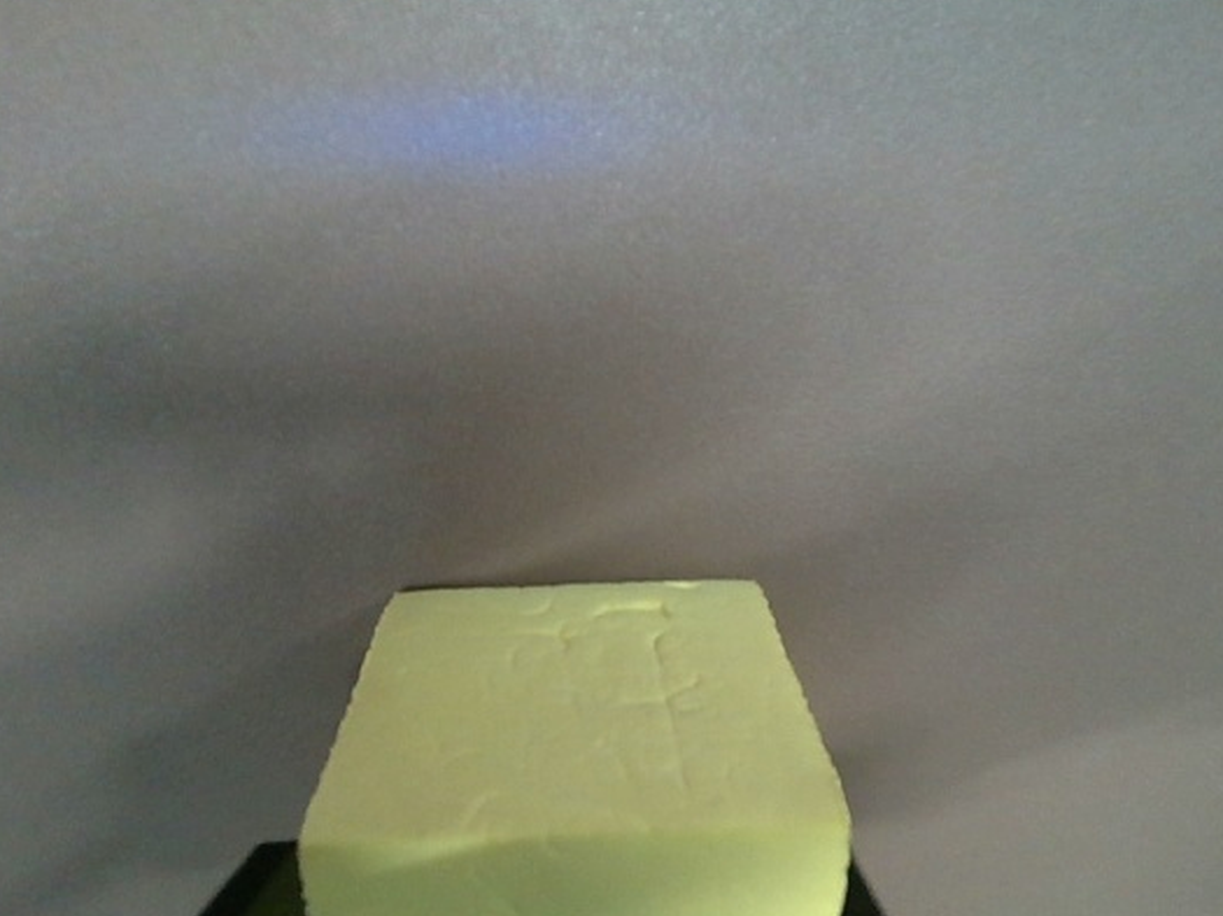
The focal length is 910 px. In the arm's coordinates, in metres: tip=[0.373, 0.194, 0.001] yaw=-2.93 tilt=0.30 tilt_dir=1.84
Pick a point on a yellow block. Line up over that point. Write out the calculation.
Yellow block: at (574, 851)
Going straight down, the gripper lands at: (555, 820)
Offset right in the picture ≈ 0.005 m
Offset up in the picture ≈ 0.048 m, after correcting for the viewing angle (in raw pixels, the point is below the landing spot)
Picture right, in the arm's axes = (cos(yaw), sin(yaw)) = (cos(-2.93), sin(-2.93)) = (-0.978, -0.210)
Picture up, in the arm's axes = (-sin(yaw), cos(yaw)) = (0.210, -0.978)
Move = offset right × picture right + offset up × picture up = 0.005 × (-0.978, -0.210) + 0.048 × (0.210, -0.978) = (0.005, -0.048) m
Target = tip + move = (0.373, 0.194) + (0.005, -0.048) = (0.378, 0.146) m
Distance to move = √(0.005² + (-0.048)²) = 0.048 m
Lined up before moving (within 0.02 m)? 0.048 ≥ 0.02, so no
